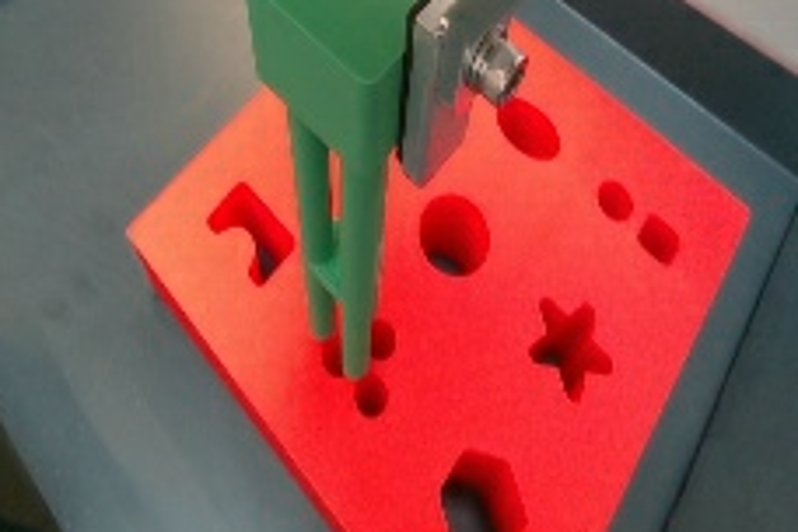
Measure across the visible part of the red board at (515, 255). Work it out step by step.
True size ≈ 23.2 cm
Endpoints: (297, 474), (643, 128)
Apparent size = sqrt((643 - 297)^2 + (474 - 128)^2) = 489 px
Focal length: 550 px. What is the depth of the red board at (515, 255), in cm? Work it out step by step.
Distance from the camera = focal length * true size / apparent size = 550 * 23.2 / 489 = 26.1 cm
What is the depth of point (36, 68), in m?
0.39
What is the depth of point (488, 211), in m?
0.28
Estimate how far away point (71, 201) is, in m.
0.34
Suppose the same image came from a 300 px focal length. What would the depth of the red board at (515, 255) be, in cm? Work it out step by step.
Distance from the camera = focal length * true size / apparent size = 300 * 23.2 / 489 = 14.2 cm
